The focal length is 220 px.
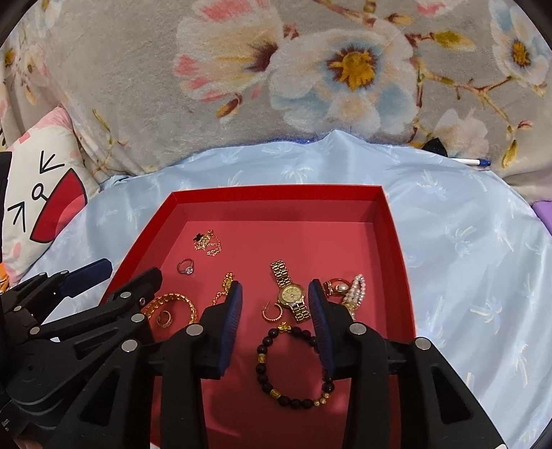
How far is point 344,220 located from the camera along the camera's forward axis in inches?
9.23

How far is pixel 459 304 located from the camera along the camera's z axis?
14.2 cm

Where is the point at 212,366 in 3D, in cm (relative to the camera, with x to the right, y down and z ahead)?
(-2.2, 4.8, 6.3)

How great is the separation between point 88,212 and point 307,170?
16.59 inches

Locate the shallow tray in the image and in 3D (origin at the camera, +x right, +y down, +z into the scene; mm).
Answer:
(396, 242), at (91, 13, 150)

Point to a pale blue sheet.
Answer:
[470, 249]

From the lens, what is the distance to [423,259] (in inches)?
7.12

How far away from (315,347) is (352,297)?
48 mm

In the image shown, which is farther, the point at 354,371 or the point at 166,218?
the point at 166,218

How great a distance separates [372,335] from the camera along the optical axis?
0.07 m

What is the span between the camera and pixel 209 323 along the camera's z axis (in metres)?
0.08

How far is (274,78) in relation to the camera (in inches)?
10.53

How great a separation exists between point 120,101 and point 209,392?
1.511ft

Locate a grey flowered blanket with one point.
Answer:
(130, 62)

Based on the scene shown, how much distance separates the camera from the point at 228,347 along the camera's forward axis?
7.7 cm

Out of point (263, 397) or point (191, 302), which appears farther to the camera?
point (191, 302)

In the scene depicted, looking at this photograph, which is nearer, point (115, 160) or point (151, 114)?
point (151, 114)

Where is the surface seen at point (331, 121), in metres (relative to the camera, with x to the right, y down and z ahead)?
(0.085, -0.160, 0.310)

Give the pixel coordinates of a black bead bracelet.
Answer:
(290, 368)

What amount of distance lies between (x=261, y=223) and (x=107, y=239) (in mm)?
248

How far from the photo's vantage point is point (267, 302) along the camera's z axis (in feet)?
0.60

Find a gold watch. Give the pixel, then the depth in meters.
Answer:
(290, 296), 0.177 meters
